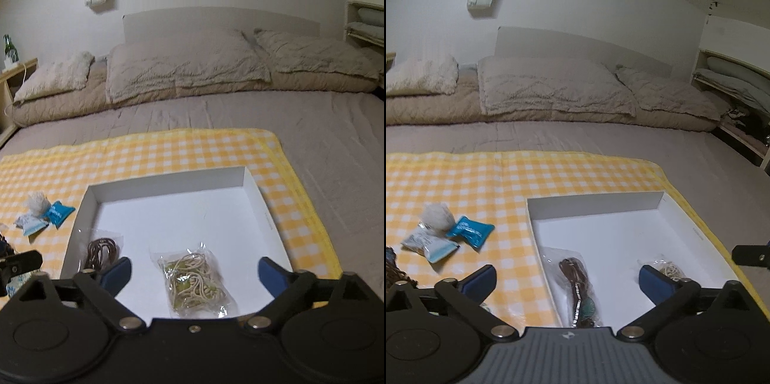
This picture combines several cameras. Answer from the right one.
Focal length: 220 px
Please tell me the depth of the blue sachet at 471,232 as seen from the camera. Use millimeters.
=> Somewhere near 332 millimeters.
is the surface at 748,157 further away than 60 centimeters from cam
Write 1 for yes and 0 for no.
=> 1
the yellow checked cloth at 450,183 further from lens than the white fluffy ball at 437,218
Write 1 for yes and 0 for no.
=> 1
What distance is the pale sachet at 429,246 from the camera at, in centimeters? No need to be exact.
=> Depth: 27 centimeters.
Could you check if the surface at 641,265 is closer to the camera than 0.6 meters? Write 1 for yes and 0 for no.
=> 1
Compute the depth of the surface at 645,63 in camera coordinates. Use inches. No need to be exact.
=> Looks like 50 inches.
